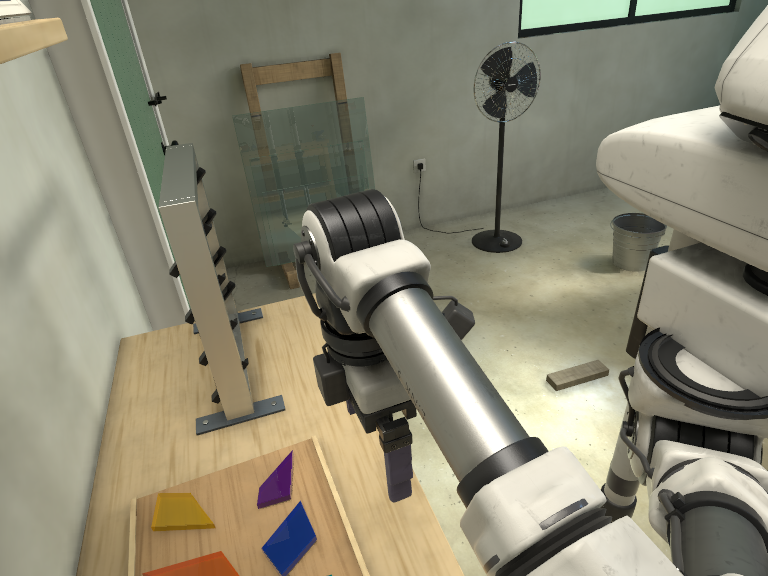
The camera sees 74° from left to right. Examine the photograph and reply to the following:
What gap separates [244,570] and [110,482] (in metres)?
0.307

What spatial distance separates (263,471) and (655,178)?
27.07 inches

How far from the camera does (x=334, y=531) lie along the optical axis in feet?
2.354

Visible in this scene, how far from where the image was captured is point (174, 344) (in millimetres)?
1149

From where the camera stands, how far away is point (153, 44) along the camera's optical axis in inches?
102.91

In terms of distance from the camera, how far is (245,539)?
2.352ft

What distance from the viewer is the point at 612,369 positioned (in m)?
2.229

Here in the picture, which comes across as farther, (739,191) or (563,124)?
(563,124)

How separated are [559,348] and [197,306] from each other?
6.391 ft

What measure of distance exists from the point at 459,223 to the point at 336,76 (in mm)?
1330

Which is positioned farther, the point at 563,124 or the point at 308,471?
the point at 563,124

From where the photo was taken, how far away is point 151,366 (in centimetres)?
108.6

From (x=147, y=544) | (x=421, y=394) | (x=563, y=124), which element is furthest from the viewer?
(x=563, y=124)

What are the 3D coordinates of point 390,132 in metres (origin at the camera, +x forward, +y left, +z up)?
(3.241, -0.041, 0.990)

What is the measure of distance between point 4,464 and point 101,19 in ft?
3.916

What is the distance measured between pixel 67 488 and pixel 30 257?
35.9 cm

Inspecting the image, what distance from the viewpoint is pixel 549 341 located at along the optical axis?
7.963ft

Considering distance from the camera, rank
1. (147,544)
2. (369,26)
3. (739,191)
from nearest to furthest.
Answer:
(739,191), (147,544), (369,26)

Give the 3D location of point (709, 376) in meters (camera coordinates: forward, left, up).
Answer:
(0.476, -0.305, -0.083)

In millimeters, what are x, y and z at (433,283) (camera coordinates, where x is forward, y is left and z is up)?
(2963, -288, 26)

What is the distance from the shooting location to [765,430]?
454 mm

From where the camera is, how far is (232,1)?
2636mm

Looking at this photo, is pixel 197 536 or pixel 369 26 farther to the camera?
pixel 369 26
